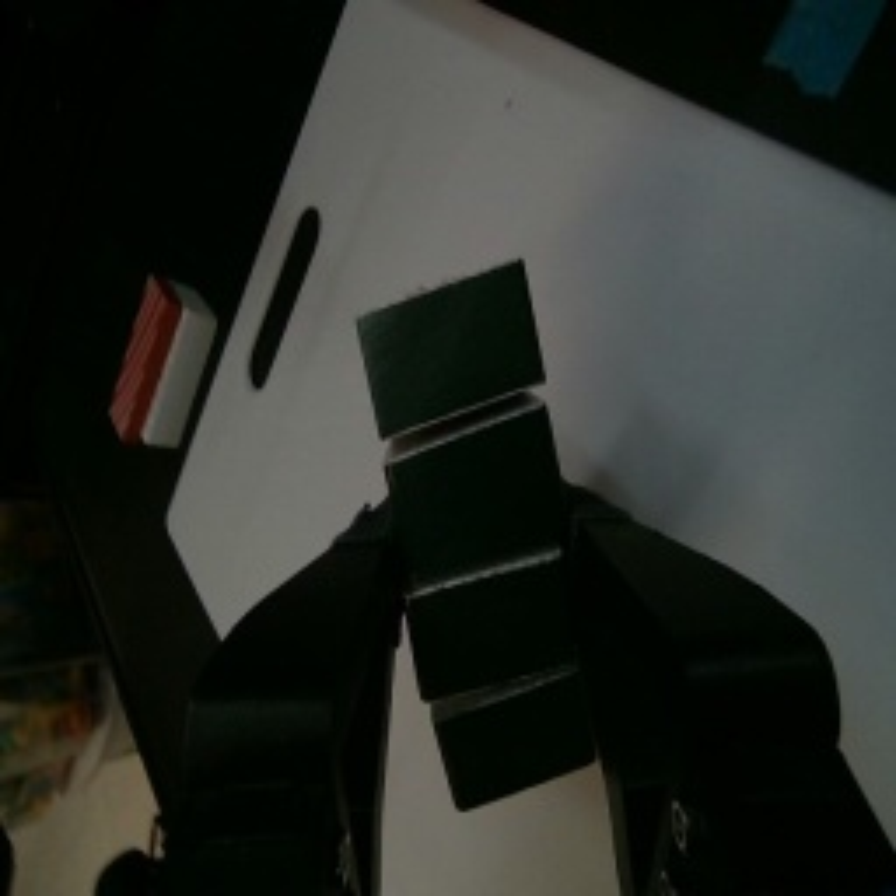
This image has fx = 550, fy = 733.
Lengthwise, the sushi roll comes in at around 3.4 cm.
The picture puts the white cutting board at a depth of 18.2 cm.
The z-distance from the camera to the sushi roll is 11.2 cm.
